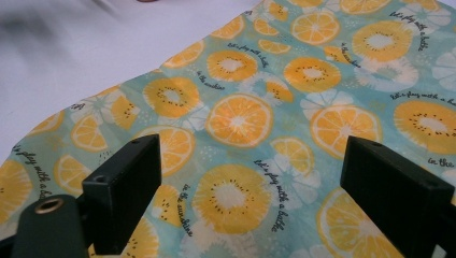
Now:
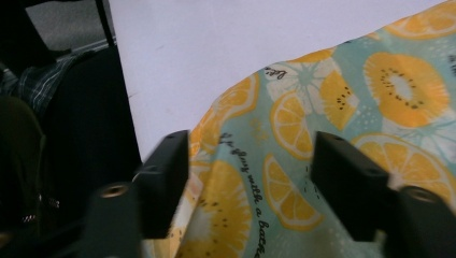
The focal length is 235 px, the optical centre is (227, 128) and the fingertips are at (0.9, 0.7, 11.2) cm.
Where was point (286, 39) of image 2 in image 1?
[109, 85]
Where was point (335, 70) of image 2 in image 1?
[121, 96]
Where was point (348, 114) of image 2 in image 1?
[133, 119]
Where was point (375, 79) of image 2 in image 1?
[152, 94]
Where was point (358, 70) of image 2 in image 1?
[139, 92]
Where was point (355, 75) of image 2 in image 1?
[137, 96]
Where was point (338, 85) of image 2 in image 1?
[124, 104]
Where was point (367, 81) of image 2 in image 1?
[145, 97]
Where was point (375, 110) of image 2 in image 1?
[152, 112]
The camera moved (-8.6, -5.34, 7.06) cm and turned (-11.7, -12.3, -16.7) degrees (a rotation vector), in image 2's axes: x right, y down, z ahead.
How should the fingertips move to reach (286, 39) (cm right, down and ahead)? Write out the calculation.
Match in image 1: (109, 85)
Lens distortion: small
With the camera's turn undone = (109, 85) rotated by (11.7, 12.3, 16.7) degrees = (184, 13)
Shift in x = 184 - 286 = -102 px
Pixels from centre = 184 - 227 = -43 px
Depth = (focal length * move right - pixels from centre * move ahead) / shift = (235 * (-8.6) - (-43) * 7.06) / (-102) = (-2021 - (-303.58)) / (-102) = -1717.42 / (-102) = 16.8 cm
Right of the camera = (x - centre x) * depth / focal length = (286 - 227) * 16.8 / 235 = 4.2 cm
Down from the camera = (y - centre y) * depth / focal length = (39 - 128) * 16.8 / 235 = -6.4 cm
Offset = (right, down, depth) - fingertips = (4.2, -6.4, 16.8) - (0.9, 0.7, 11.2) = (3.3, -7.1, 5.6) cm
Is that point where the fingertips would close? no
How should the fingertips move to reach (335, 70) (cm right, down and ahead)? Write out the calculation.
Match in image 1: (121, 96)
Lens distortion: small
With the camera's turn undone = (121, 96) rotated by (11.7, 12.3, 16.7) degrees = (192, 27)
Shift in x = 192 - 335 = -143 px
Pixels from centre = 192 - 227 = -35 px
Depth = (focal length * move right - pixels from centre * move ahead) / shift = (235 * (-8.6) - (-35) * 7.06) / (-143) = (-2021 - (-247.1)) / (-143) = -1773.9 / (-143) = 12.4 cm
Right of the camera = (x - centre x) * depth / focal length = (335 - 227) * 12.4 / 235 = 5.7 cm
Down from the camera = (y - centre y) * depth / focal length = (70 - 128) * 12.4 / 235 = -3.1 cm
Offset = (right, down, depth) - fingertips = (5.7, -3.1, 12.4) - (0.9, 0.7, 11.2) = (4.8, -3.8, 1.2) cm
Is that point where the fingertips would close? no
